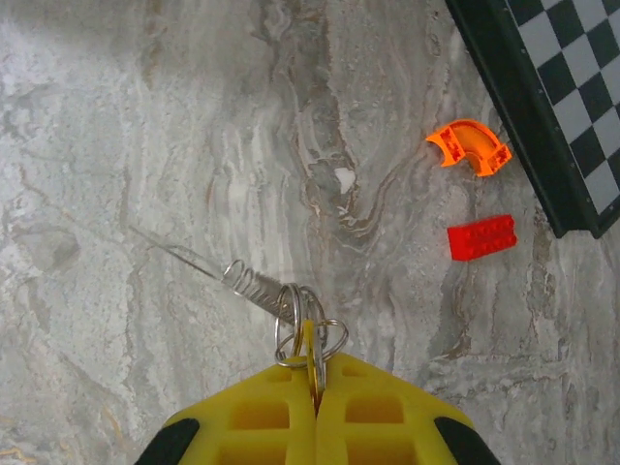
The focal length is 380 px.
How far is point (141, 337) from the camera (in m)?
0.264
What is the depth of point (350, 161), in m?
0.321
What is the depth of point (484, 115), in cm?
37.5
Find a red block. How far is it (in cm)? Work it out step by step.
Position in the image: (481, 237)
Edges: (449, 246), (514, 230)
Size in the image = √((514 − 449)² + (246 − 230)²) = 67 px
Real size ≈ 6.7 cm
Depth = focal length × real size ÷ size in the image = 380 × 6.7 ÷ 67 = 38.0 cm
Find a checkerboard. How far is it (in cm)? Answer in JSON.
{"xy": [572, 88], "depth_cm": 36.1}
